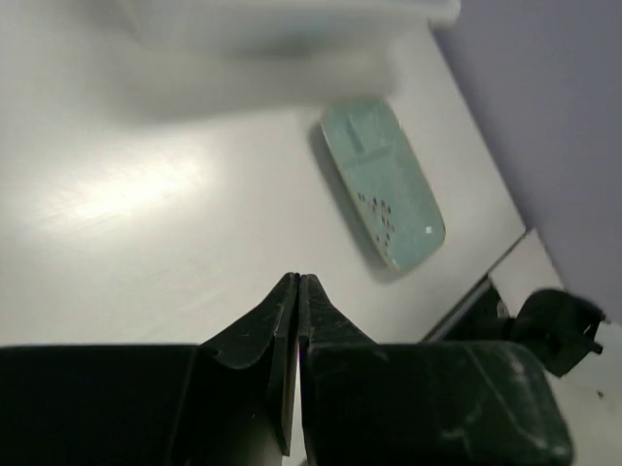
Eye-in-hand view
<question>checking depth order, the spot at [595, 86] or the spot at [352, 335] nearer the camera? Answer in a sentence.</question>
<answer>Looking at the spot at [595, 86] and the spot at [352, 335], the camera sits closer to the spot at [352, 335].</answer>
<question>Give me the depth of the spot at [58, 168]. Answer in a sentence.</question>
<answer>The camera is separated from the spot at [58, 168] by 28.3 centimetres.</answer>
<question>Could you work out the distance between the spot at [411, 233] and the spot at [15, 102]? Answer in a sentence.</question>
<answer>In the real scene, the spot at [411, 233] and the spot at [15, 102] are separated by 39.5 centimetres, point to point.</answer>
